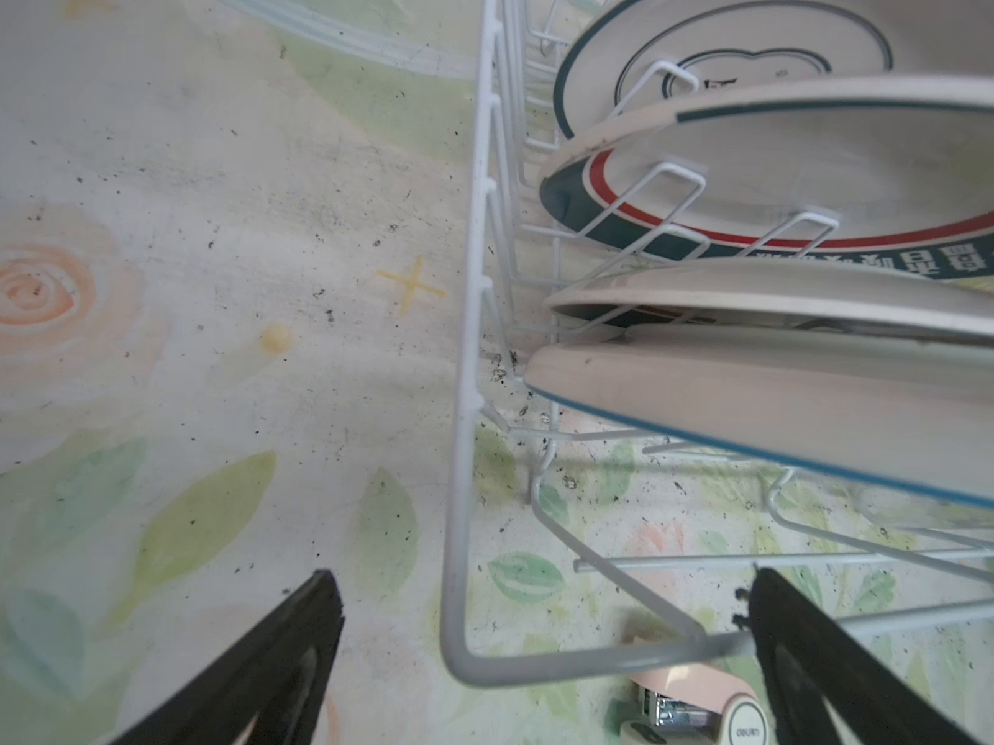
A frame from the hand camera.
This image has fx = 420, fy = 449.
Along the gripper's pointing direction, the plate at (742, 45) lies ahead of the fingertips by 13.7 centimeters.
The gripper is lined up with the plate at (742, 45) once it moves 8.0 centimeters to the right and 11.7 centimeters up.
